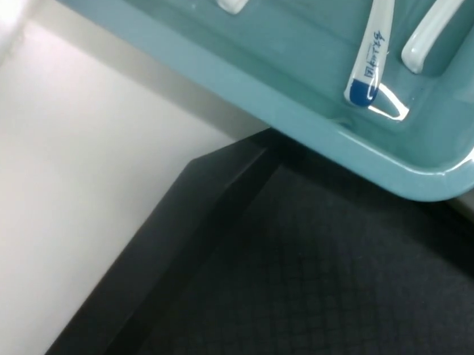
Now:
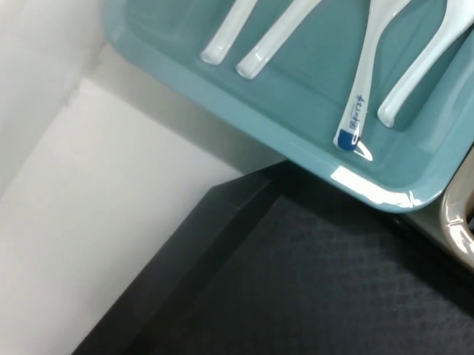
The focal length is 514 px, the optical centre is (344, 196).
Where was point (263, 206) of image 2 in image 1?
[258, 180]
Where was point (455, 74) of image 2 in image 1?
out of view
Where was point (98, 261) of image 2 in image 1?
[64, 248]
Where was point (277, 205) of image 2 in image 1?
[276, 176]
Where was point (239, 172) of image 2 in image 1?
[227, 136]
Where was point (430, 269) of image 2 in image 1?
[467, 252]
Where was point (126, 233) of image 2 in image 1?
[95, 214]
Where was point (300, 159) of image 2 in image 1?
[292, 128]
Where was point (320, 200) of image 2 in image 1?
[329, 169]
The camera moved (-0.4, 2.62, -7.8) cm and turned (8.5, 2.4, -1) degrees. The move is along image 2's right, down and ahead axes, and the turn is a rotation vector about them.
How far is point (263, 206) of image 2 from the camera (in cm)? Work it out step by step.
Match in image 1: (258, 180)
Lens distortion: small
Without the rotation = (258, 180) rotated by (-8.5, -2.4, 1) degrees = (235, 255)
Shift in y = 255 - 206 = 49 px
Pixels from centre = 255 - 196 = 59 px
Depth = (focal length · move down - pixels from centre · move ahead) / shift = (514 · 2.62 - 59 · (-7.8)) / 49 = (1346.68 - (-460.2)) / 49 = 1806.88 / 49 = 36.9 cm
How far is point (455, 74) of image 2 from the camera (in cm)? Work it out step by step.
Match in image 1: out of view, so can't triangulate
Estimated depth ≈ 36.0 cm
